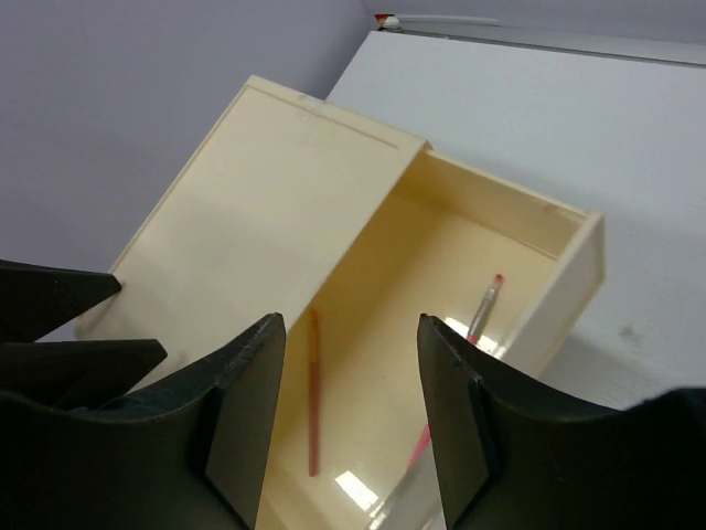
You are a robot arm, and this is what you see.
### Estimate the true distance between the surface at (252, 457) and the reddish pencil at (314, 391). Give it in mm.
That's roughly 167 mm.

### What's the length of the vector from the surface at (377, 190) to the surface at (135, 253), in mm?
approx 193 mm

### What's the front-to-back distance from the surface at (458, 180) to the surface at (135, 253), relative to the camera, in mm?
By about 84 mm.

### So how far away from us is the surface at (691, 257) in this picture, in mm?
Roughly 343 mm.

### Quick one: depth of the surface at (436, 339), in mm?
Depth: 122 mm.

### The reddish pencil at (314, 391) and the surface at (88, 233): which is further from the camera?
The more distant is the surface at (88, 233).

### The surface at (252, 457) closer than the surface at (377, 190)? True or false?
True.

